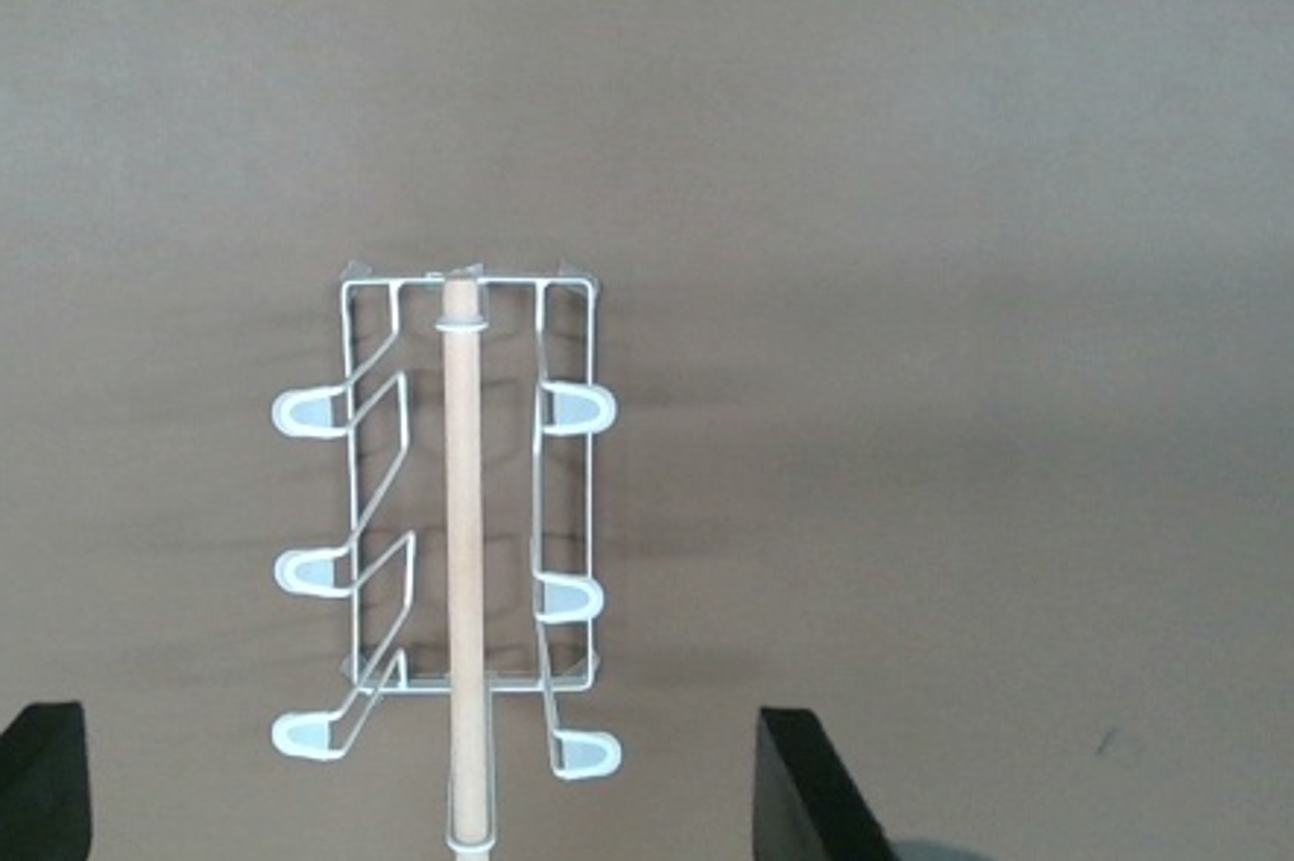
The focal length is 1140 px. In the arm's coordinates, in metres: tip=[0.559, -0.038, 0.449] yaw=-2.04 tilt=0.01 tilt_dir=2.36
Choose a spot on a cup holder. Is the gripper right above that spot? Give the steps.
Cup holder: at (464, 598)
Spot straight below the gripper: (468, 438)
Gap right in the image ≈ -0.003 m
Gap up in the image ≈ -0.065 m
Image right, in the arm's axes = (cos(yaw), sin(yaw)) = (cos(-2.04), sin(-2.04)) = (-0.452, -0.892)
Image up, in the arm's axes = (-sin(yaw), cos(yaw)) = (0.892, -0.452)
Move = gap right * image right + gap up * image up = -0.003 * (-0.452, -0.892) + (-0.065) * (0.892, -0.452) = (-0.057, 0.032) m
Target = tip + move = (0.559, -0.038) + (-0.057, 0.032) = (0.502, -0.006) m
Distance to move = sqrt((-0.057)^2 + 0.032^2) = 0.065 m
Lined up (within 0.02 m)? 0.065 >= 0.02, so no
